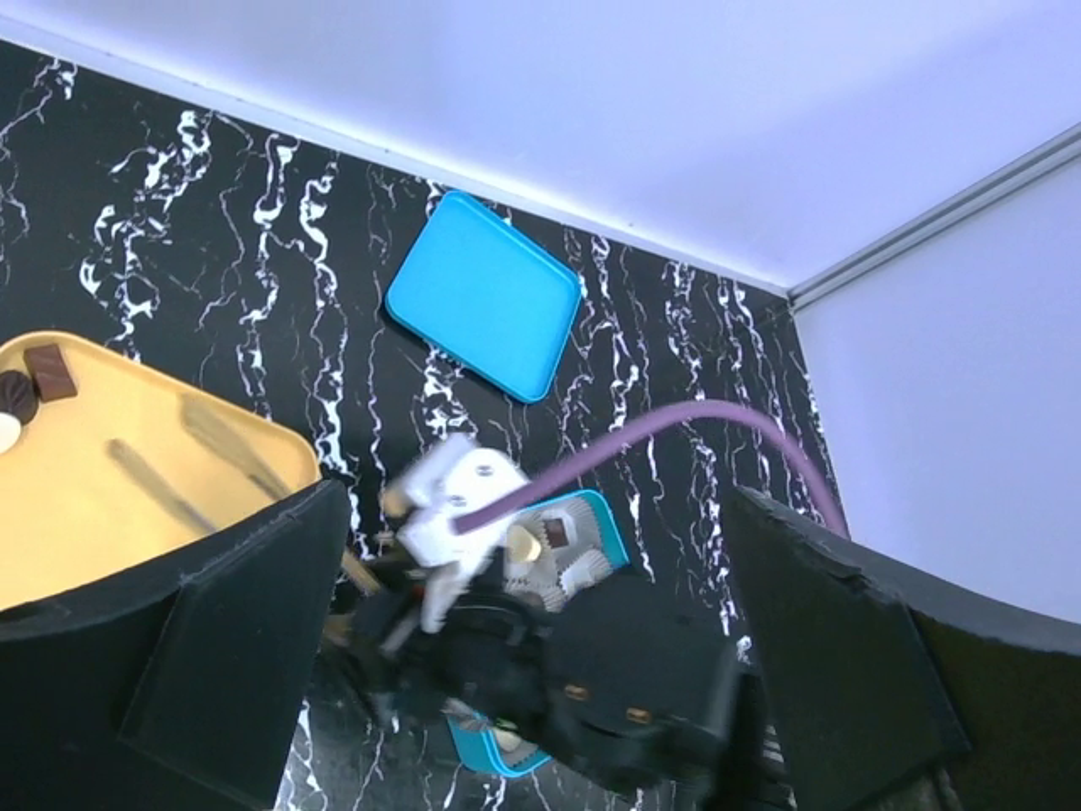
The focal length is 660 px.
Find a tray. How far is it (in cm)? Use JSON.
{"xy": [475, 288], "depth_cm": 67.6}
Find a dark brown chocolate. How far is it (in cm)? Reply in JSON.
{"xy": [553, 524], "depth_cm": 60.4}
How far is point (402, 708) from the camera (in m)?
0.320
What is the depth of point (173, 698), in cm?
7.8
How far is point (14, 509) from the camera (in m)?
0.407
